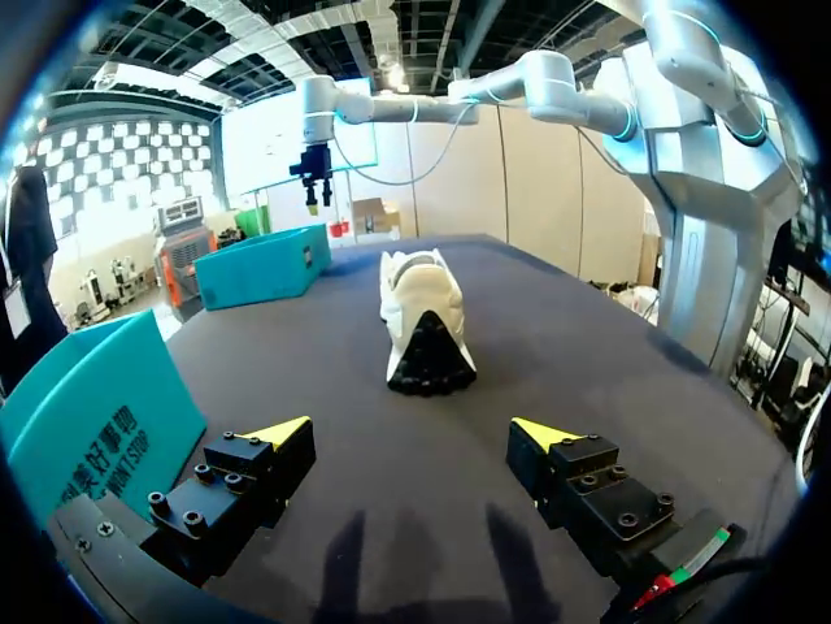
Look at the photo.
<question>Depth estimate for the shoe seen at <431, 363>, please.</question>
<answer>Roughly 25.5 cm from the viewpoint.</answer>
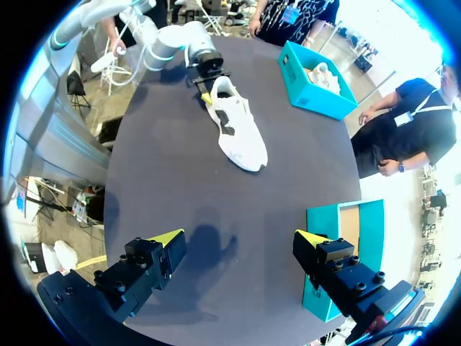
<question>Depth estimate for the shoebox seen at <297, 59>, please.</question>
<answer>Roughly 45.2 cm from the viewpoint.</answer>
